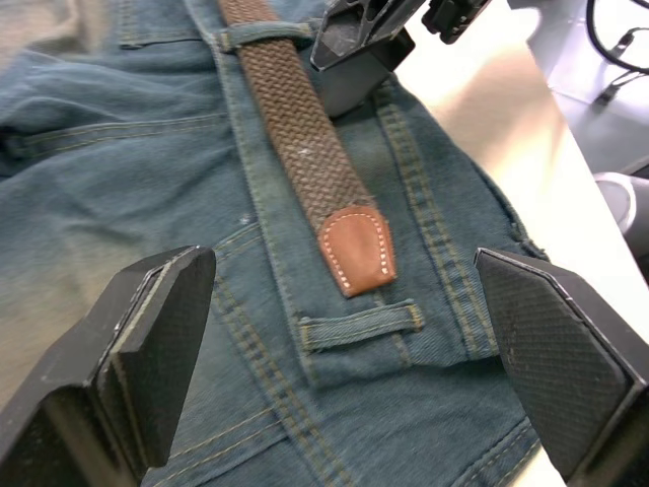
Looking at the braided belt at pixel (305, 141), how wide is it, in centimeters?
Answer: 2.9cm
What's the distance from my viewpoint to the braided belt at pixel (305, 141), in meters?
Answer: 0.192m
